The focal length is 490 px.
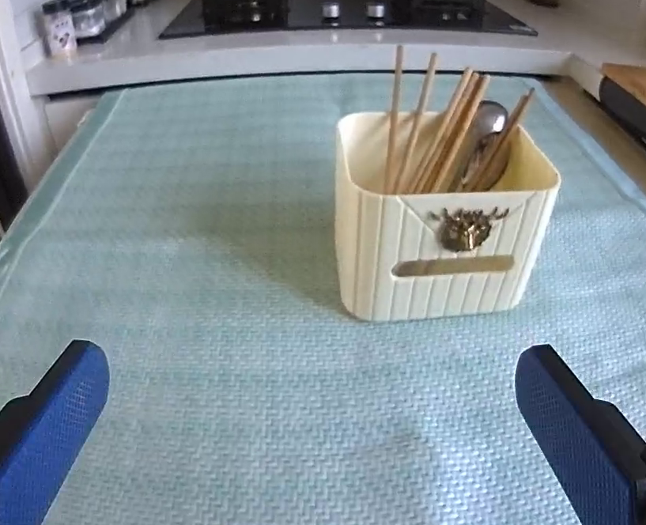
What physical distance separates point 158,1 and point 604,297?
1192 millimetres

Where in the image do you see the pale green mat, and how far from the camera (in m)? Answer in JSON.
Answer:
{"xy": [234, 396], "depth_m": 0.341}

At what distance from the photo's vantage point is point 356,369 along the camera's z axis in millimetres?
361

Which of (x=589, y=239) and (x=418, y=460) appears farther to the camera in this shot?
(x=589, y=239)

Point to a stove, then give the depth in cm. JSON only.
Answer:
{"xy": [349, 13], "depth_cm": 90.3}

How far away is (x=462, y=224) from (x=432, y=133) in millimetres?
119

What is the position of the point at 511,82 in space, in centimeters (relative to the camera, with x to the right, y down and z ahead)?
(33.2, -30.6, 76.6)

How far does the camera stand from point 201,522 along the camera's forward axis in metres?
0.27

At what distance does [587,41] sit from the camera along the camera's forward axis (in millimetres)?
838

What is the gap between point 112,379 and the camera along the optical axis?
0.35m

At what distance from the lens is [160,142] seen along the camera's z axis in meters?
0.62

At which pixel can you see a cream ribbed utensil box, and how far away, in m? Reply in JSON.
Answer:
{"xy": [447, 230], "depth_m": 0.327}

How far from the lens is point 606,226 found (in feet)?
1.56

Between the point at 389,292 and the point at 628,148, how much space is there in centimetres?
51.8

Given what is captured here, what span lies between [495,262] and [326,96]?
459 millimetres

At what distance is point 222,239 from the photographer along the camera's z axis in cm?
47.1

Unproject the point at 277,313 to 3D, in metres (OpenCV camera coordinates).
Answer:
(-0.038, 0.042, 0.403)

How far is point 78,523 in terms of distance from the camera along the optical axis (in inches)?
10.11

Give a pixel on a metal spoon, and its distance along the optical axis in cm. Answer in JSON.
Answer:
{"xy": [487, 135], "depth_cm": 39.5}

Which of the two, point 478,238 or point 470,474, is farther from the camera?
point 478,238
